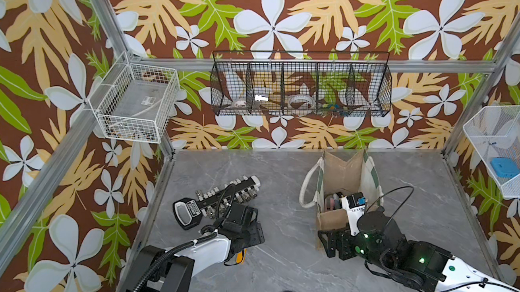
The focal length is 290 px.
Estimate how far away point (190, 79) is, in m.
1.002
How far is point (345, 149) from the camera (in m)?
1.264
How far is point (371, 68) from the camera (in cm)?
93.6
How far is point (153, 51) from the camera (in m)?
0.927
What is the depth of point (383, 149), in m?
1.262
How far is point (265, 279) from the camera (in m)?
0.890
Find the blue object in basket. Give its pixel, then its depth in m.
(504, 168), 0.823 m
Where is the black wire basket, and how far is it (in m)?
(261, 83), 0.998 m
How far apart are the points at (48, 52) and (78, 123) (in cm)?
16.1
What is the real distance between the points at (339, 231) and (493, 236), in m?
0.676
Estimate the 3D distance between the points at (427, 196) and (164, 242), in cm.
94.9
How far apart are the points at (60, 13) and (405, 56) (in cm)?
94.1
